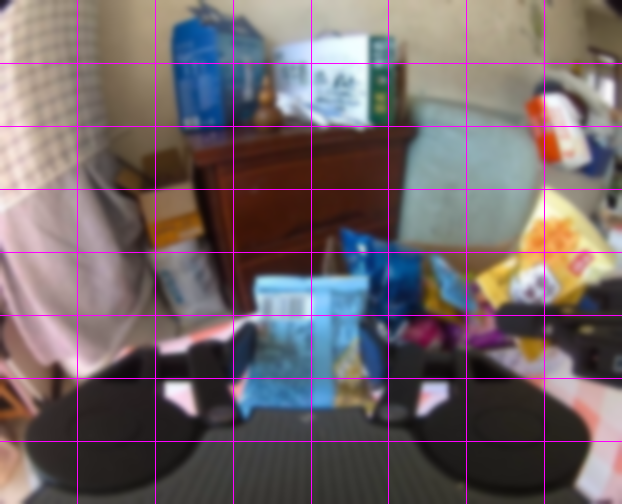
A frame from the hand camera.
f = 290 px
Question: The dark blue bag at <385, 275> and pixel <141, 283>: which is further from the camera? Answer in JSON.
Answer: {"value": "pixel <141, 283>"}

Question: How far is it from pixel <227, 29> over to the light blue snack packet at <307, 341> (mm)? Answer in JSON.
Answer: {"value_mm": 663}

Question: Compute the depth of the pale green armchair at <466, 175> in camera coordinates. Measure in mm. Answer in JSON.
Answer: {"value_mm": 507}

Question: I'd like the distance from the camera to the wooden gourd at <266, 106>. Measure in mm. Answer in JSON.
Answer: {"value_mm": 463}

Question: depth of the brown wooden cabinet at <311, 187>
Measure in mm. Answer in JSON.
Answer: {"value_mm": 559}

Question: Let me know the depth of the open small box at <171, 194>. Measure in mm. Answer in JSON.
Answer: {"value_mm": 552}

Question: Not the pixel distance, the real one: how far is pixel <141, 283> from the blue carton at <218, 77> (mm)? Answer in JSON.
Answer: {"value_mm": 481}

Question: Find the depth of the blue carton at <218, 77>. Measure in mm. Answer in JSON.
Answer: {"value_mm": 497}

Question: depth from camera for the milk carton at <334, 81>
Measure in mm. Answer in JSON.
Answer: {"value_mm": 547}

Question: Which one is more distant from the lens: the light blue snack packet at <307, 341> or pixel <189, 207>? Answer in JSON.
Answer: {"value": "pixel <189, 207>"}

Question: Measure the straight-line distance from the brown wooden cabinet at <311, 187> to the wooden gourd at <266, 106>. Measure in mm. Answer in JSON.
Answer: {"value_mm": 180}

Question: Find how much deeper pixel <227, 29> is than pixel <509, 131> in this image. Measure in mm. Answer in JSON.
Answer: {"value_mm": 75}

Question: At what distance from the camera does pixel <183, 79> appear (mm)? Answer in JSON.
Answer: {"value_mm": 512}

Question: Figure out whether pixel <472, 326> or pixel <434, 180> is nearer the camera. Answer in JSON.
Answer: {"value": "pixel <472, 326>"}

